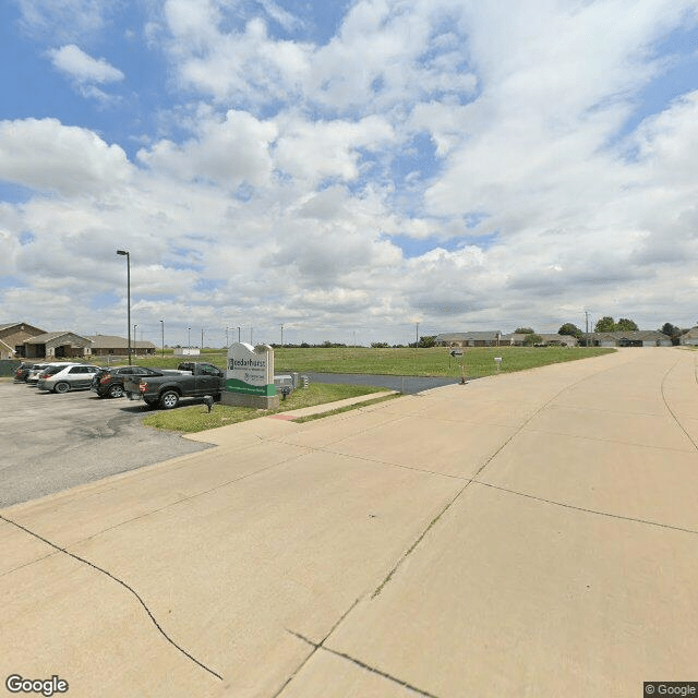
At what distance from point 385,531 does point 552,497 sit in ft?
8.50

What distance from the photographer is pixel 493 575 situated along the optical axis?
357cm

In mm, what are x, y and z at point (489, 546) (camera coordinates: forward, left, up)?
(4082, -1483, -2095)

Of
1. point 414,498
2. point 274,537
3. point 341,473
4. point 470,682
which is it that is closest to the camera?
point 470,682

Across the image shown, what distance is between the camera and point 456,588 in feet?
11.1

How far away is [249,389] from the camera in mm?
13867

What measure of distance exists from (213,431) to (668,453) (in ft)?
32.8

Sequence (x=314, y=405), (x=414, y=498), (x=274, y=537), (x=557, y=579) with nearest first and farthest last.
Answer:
(x=557, y=579) < (x=274, y=537) < (x=414, y=498) < (x=314, y=405)

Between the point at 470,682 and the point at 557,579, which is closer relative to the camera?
the point at 470,682

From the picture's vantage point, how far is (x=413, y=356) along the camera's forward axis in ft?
186

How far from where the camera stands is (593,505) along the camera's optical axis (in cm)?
512

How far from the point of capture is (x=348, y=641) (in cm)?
281

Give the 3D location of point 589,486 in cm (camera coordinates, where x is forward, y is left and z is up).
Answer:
(579, -361, -207)

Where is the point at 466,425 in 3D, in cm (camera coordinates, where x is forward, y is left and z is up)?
(998, -303, -199)

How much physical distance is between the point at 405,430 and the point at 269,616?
6.89 m

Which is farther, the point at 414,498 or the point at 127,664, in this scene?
the point at 414,498

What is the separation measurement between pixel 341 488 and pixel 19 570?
3735 mm

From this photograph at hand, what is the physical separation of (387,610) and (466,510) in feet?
7.22

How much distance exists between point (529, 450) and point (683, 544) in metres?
3.58

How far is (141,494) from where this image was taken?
5691mm

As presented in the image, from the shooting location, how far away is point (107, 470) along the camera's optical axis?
22.9 feet

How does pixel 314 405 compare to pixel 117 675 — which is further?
pixel 314 405

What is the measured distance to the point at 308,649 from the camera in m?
2.75
